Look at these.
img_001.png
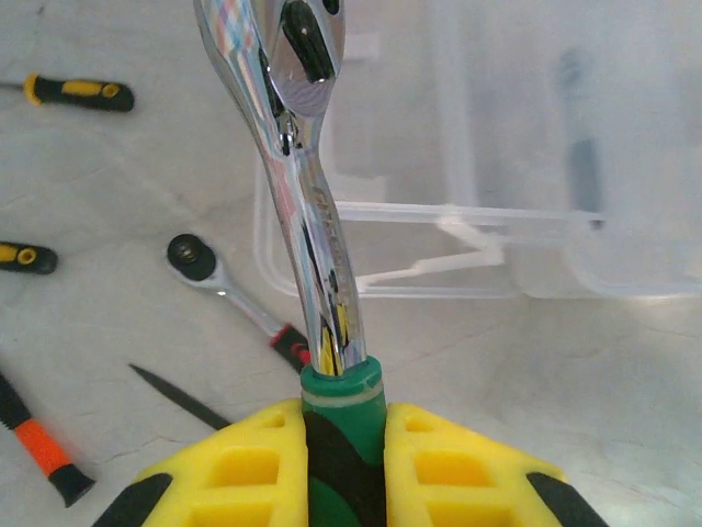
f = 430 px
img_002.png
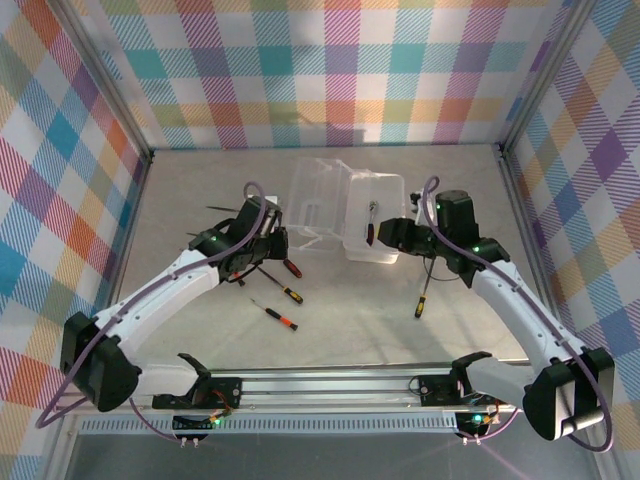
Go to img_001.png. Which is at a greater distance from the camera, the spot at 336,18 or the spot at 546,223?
The spot at 546,223.
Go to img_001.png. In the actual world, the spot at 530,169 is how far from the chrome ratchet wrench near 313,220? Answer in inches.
11.6 in.
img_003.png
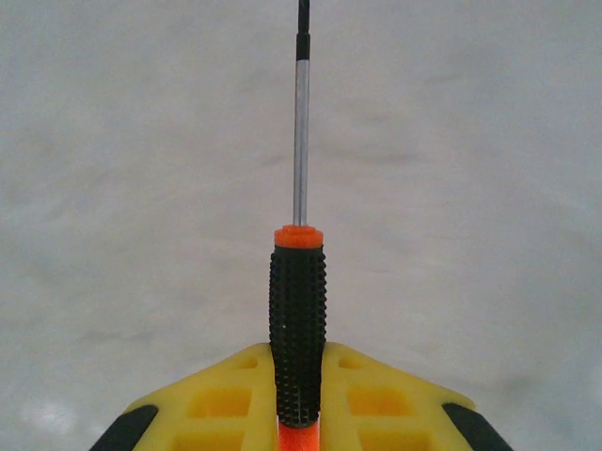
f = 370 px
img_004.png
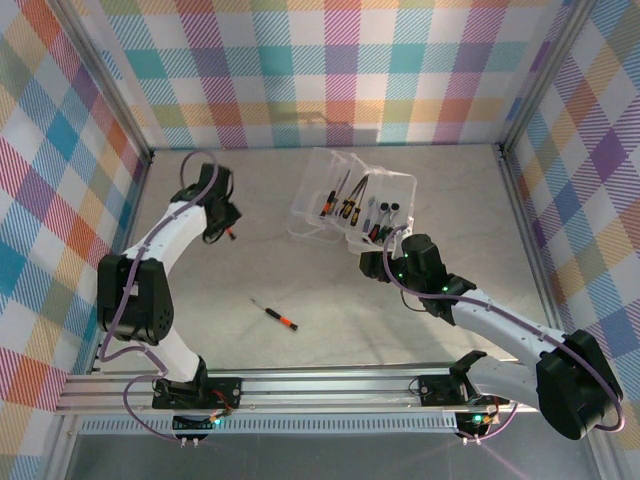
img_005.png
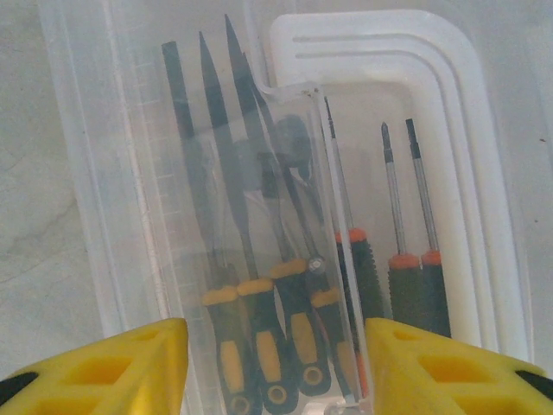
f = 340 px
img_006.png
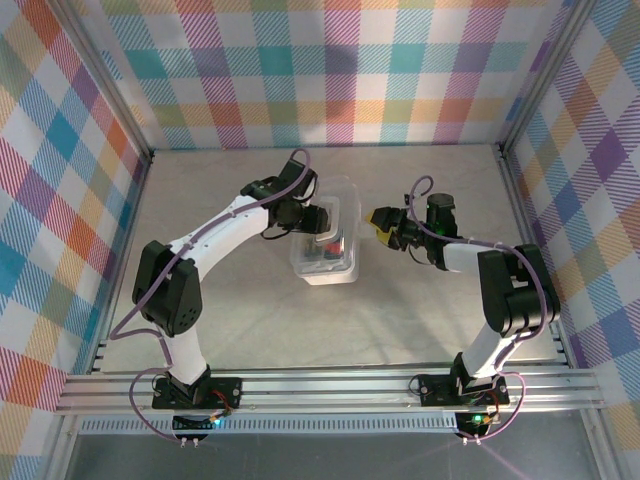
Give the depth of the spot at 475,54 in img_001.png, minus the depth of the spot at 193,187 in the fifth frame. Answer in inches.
4.8 in.
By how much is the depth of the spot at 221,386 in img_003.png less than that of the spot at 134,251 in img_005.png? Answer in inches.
5.5 in.
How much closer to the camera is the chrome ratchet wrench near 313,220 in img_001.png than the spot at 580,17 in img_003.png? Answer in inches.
6.5 in.
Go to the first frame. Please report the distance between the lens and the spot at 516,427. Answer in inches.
11.0 in.
